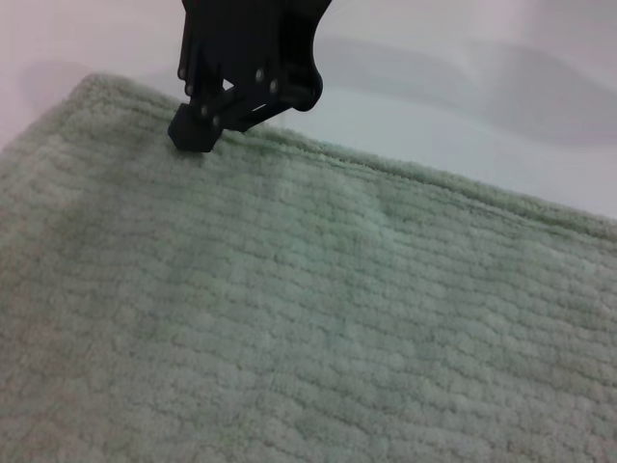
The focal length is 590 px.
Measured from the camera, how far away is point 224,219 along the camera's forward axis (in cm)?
27.5

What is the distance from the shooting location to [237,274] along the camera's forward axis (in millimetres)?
255

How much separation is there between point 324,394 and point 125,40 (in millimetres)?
258

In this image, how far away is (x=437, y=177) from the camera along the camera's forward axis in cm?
31.8

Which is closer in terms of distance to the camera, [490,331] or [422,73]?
[490,331]

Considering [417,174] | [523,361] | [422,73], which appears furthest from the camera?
[422,73]

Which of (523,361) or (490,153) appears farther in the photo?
(490,153)

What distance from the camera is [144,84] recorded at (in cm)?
33.8

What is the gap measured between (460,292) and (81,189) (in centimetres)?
18.0

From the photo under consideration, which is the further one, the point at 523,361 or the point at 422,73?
the point at 422,73

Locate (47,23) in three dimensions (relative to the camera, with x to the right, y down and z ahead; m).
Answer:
(-0.156, -0.130, 0.365)

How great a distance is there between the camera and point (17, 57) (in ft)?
1.10

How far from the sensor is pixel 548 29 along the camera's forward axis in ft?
1.59

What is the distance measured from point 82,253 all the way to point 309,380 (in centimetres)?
10.9

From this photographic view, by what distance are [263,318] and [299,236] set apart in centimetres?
5.0

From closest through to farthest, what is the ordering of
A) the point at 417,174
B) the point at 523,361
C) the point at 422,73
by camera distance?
the point at 523,361
the point at 417,174
the point at 422,73

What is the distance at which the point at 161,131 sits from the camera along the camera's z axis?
0.31m

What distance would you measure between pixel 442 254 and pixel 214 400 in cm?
13.1

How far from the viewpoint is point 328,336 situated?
0.24m

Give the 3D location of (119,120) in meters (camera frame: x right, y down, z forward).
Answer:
(-0.095, -0.059, 0.308)

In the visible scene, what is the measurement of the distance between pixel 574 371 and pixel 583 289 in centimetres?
4.9

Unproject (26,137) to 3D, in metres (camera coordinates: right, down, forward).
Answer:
(-0.135, -0.047, 0.291)

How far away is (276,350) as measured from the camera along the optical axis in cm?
23.2
